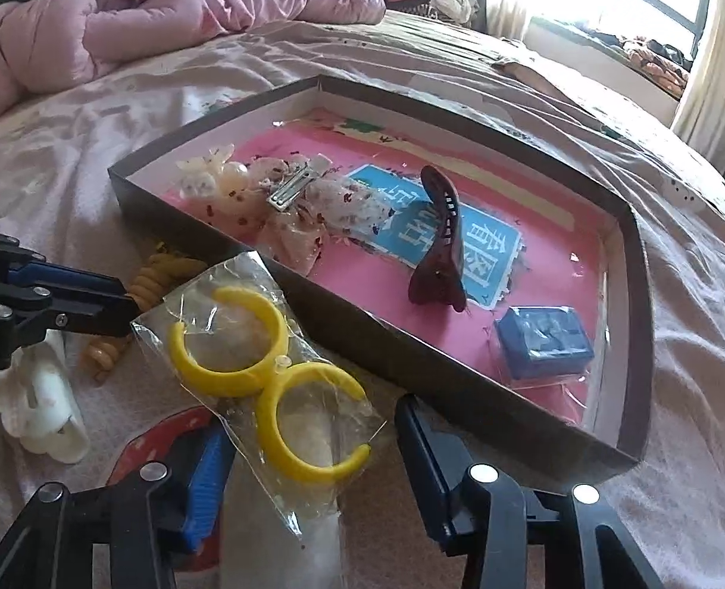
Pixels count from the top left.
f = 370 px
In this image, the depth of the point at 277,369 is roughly 0.099 m.
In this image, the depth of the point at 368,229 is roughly 0.190 m.
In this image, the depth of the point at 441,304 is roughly 0.179 m.
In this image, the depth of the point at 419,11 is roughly 1.522 m.
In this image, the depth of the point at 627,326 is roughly 0.167 m.
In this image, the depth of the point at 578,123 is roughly 0.444 m.
